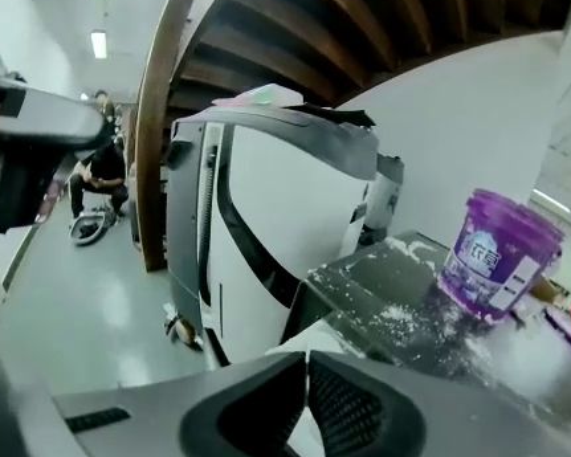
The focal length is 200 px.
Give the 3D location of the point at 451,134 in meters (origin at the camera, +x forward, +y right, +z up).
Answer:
(1.016, 1.066, 0.659)

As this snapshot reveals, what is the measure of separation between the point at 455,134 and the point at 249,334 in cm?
160.7

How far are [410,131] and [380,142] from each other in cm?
22.9

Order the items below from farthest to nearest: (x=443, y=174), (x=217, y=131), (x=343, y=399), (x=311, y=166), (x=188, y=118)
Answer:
1. (x=443, y=174)
2. (x=188, y=118)
3. (x=217, y=131)
4. (x=311, y=166)
5. (x=343, y=399)

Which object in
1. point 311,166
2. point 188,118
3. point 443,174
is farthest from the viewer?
point 443,174

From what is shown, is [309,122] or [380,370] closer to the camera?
[380,370]

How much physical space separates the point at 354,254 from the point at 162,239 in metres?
1.482

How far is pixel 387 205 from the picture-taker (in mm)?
1074

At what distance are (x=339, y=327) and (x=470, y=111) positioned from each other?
1597 mm

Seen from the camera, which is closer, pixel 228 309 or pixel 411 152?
pixel 228 309

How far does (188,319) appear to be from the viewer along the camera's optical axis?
29.23 inches

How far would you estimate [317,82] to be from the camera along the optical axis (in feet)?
4.475

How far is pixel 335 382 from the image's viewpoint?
7.3 centimetres

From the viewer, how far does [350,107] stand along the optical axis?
4.903ft

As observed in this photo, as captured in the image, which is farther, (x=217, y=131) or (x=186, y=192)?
(x=186, y=192)

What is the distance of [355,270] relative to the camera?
257mm

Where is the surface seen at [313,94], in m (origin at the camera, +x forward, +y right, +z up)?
(1.459, 0.201, 1.078)

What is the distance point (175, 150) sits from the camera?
0.567 meters

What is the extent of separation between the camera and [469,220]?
227 mm

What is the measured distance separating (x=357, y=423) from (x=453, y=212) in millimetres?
1520

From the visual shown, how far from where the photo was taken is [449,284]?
0.239m

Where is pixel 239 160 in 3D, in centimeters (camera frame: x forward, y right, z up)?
(45.3, -10.7, 15.6)

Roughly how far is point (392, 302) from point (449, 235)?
4.462 ft
